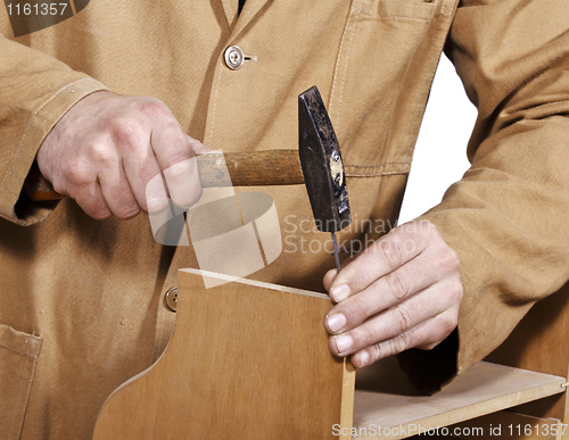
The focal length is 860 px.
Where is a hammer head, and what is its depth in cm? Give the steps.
Position in the image: (322, 164)
Edge pixels: (307, 90), (335, 231)
Size in pixels = sqrt((335 - 307)**2 + (231 - 90)**2) = 144 px
Actual size ~ 10.6 cm
Distance = focal length * actual size / size in pixels = 860 * 10.6 / 144 = 63.3 cm
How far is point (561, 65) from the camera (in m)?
0.918
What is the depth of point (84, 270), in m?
0.855
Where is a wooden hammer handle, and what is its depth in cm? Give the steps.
Position in the image: (211, 173)
Edge pixels: (24, 187), (299, 164)
Size in pixels = sqrt((299 - 24)**2 + (187 - 164)**2) = 276 px
Actual size ~ 22.7 cm
Distance = focal length * actual size / size in pixels = 860 * 22.7 / 276 = 70.7 cm
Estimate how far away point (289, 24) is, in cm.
89.8
